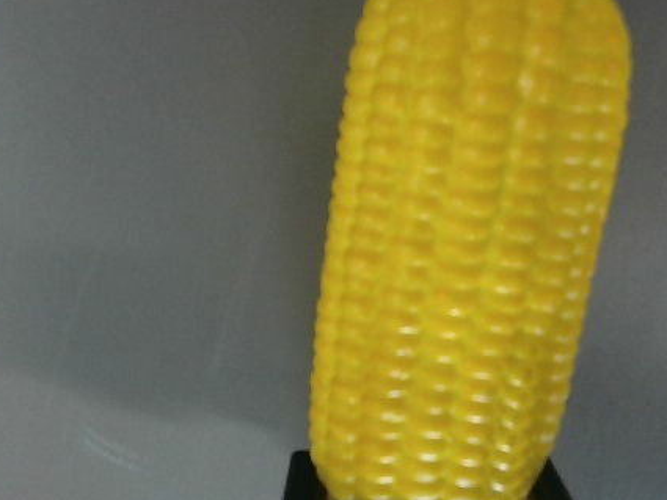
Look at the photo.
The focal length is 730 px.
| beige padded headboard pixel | not in view |
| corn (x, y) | (473, 248) |
